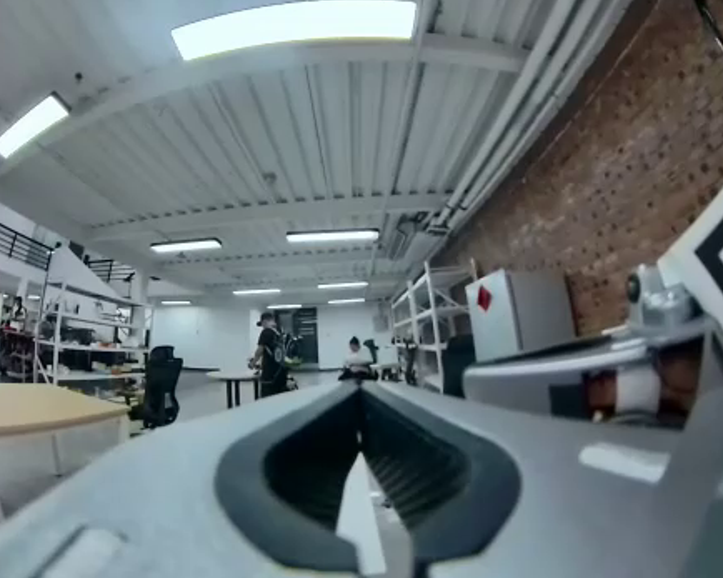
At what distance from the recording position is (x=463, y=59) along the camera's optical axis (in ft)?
3.377

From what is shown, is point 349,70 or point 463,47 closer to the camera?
point 463,47

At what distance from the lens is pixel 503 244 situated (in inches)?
86.55

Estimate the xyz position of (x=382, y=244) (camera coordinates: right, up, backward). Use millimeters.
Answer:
(350, 741, -4085)

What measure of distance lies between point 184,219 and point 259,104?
200.9 cm

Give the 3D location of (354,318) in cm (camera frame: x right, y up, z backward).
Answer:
(-14.1, -58.4, -484.8)

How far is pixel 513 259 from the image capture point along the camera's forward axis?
2.065 m

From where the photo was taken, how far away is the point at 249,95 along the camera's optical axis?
1.318 m

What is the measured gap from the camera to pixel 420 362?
3.268 meters

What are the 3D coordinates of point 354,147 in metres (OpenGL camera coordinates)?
(-0.057, 1.245, -1.993)

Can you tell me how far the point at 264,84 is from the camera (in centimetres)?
125.2

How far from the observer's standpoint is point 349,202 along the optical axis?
2744mm

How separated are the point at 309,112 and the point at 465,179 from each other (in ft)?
4.651

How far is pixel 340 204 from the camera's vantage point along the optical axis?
273.5 cm

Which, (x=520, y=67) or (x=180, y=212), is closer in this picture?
(x=520, y=67)

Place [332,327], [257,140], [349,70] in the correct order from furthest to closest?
[332,327] → [257,140] → [349,70]

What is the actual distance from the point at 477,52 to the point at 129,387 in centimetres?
551.5

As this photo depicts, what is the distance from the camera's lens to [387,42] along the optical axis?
94.3cm

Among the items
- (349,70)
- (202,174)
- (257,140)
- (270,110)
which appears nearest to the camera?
(349,70)

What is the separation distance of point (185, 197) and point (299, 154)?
149.6 cm

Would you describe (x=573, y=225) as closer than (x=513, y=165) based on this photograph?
Yes

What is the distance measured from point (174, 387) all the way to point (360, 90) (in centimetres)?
302.8

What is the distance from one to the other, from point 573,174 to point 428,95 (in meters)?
1.138
